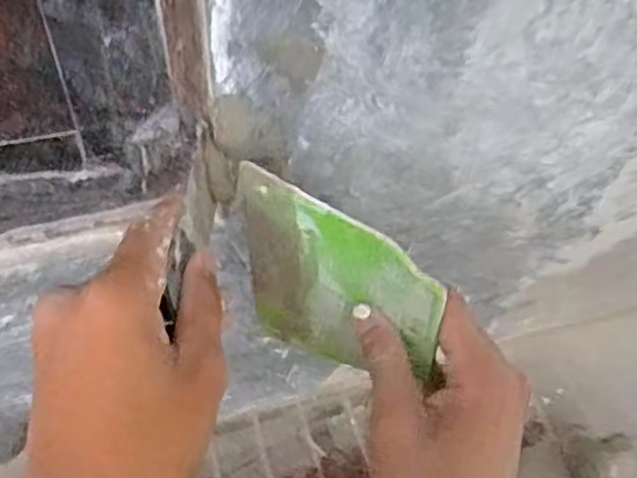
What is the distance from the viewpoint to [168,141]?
0.35 metres

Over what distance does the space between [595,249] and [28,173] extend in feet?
1.44

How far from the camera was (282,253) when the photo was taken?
33.8cm

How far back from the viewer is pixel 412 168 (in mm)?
412

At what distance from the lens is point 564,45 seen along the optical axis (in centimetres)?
38.3

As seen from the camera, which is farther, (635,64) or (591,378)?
(591,378)

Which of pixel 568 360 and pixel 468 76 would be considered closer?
pixel 468 76

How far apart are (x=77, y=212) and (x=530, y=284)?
36.9cm

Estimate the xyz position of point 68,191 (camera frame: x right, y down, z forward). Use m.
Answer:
(-0.129, -0.025, 0.354)

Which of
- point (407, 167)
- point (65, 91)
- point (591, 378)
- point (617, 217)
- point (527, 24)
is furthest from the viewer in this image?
point (591, 378)

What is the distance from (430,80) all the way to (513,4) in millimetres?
54

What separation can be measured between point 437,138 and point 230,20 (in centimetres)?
15.5

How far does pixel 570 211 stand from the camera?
1.691 ft

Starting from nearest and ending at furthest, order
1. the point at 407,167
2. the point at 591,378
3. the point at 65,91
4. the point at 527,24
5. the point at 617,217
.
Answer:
1. the point at 65,91
2. the point at 527,24
3. the point at 407,167
4. the point at 617,217
5. the point at 591,378

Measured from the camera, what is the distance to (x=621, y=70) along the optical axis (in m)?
0.42

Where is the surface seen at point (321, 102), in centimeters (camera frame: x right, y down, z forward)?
(0.1, -6.9, 34.7)

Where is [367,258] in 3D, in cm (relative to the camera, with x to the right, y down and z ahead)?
(2.2, 0.8, 30.7)

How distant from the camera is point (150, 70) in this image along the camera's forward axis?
1.040ft

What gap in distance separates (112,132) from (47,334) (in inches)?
4.99

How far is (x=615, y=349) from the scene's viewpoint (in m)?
0.66

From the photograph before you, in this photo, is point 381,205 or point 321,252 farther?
point 381,205

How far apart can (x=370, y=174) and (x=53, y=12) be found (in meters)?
0.19

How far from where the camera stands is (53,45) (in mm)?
295
